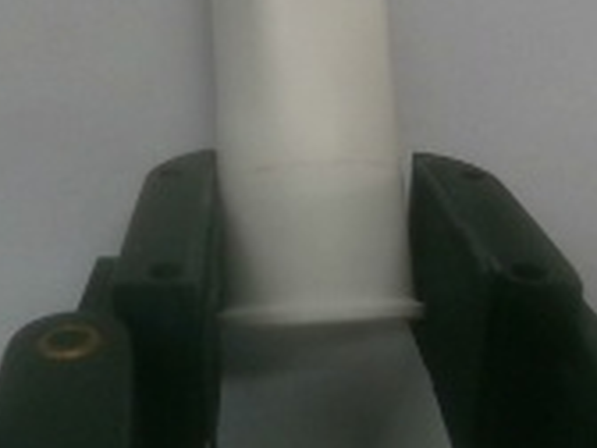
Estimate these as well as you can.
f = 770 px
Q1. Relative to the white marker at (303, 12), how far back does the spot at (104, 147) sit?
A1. 27 mm

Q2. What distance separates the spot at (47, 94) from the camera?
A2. 108 mm

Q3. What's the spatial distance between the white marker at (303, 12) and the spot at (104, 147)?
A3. 41 mm

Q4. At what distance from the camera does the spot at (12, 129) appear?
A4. 107 mm

